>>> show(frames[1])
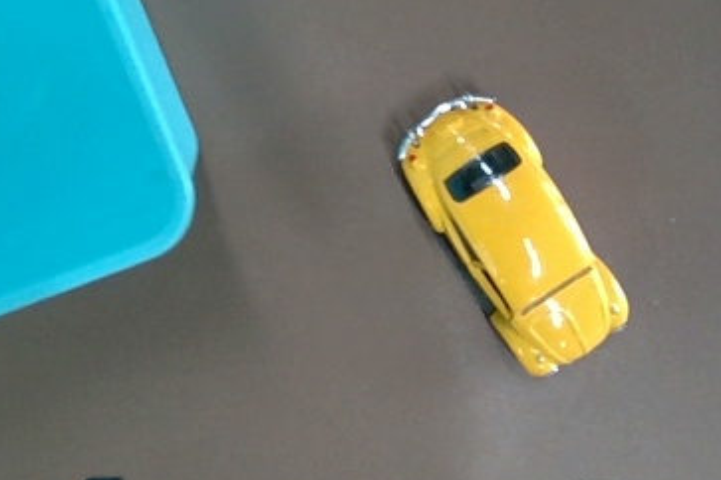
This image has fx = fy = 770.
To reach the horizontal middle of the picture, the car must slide left.
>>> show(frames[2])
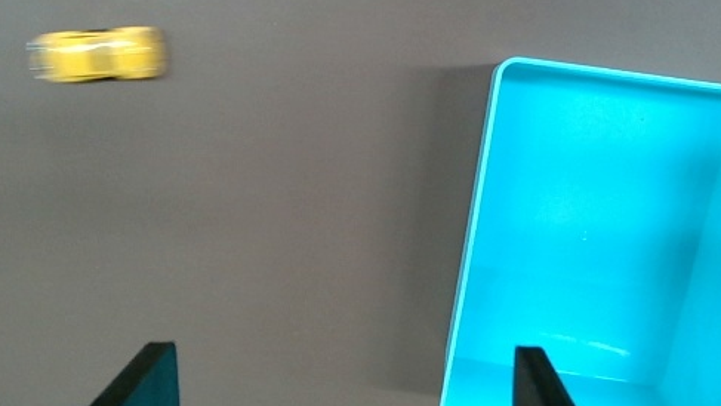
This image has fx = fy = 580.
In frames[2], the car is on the left.
